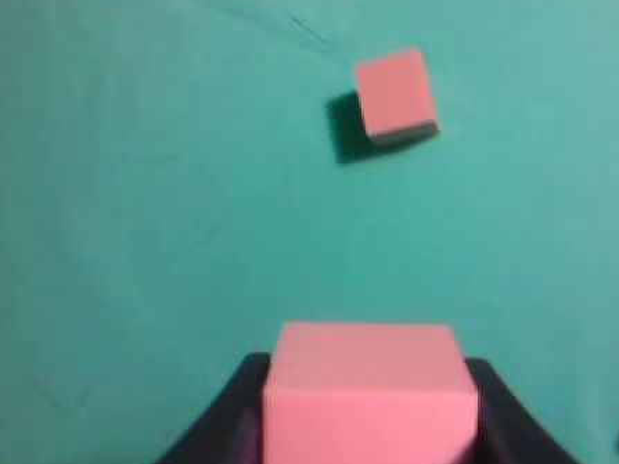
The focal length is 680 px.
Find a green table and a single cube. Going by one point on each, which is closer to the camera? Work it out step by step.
Green table: at (103, 175), depth ≈ 33.6 cm
Single cube: at (395, 96), depth ≈ 28.7 cm
Comparison: 28.7 < 33.6
Closer to the camera: single cube
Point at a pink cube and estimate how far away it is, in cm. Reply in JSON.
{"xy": [363, 431], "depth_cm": 9.7}
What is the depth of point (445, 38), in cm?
31.6
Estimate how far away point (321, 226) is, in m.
0.32
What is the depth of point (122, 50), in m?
0.34
